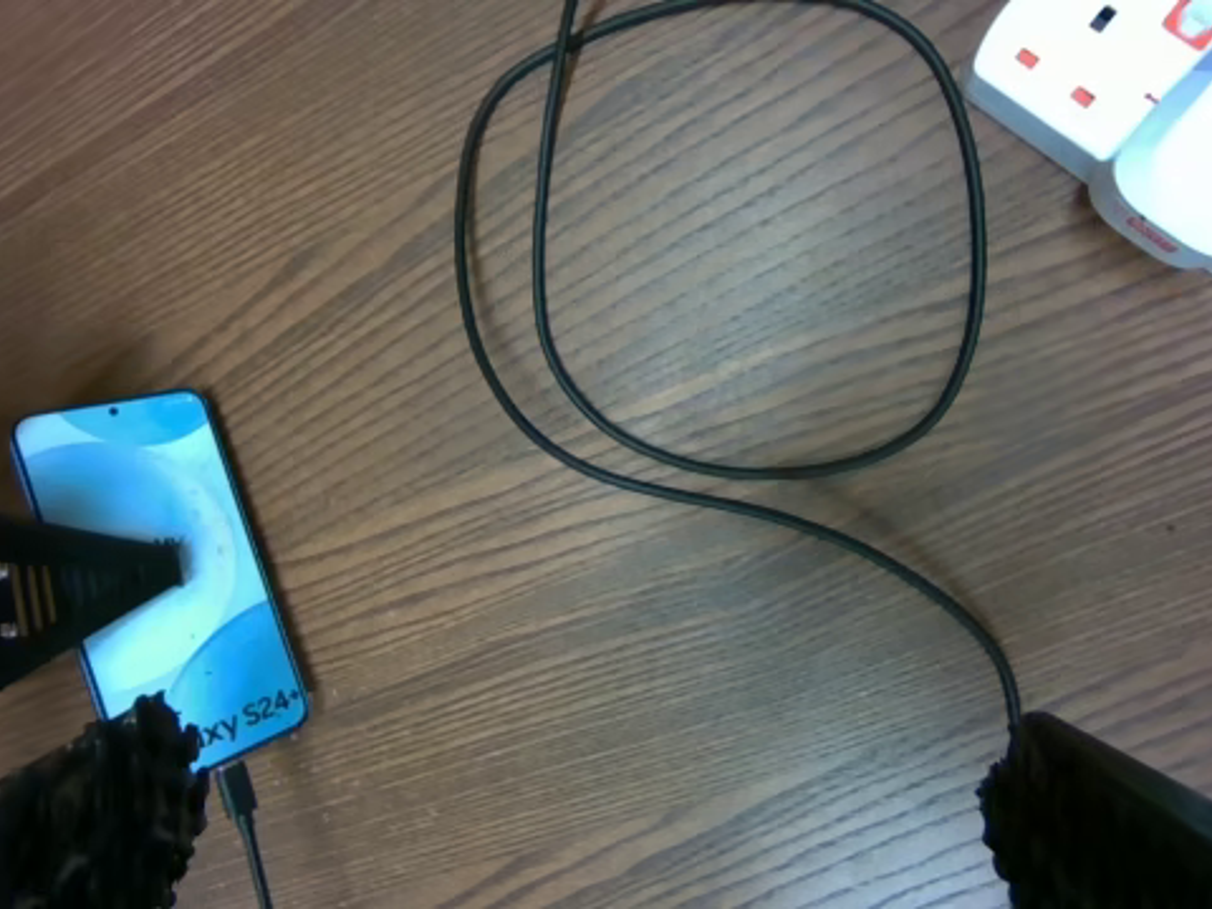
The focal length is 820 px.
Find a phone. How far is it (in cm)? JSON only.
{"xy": [124, 468], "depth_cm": 34.2}
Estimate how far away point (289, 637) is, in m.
0.376
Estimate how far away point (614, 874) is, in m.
0.354
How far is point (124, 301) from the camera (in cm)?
38.1
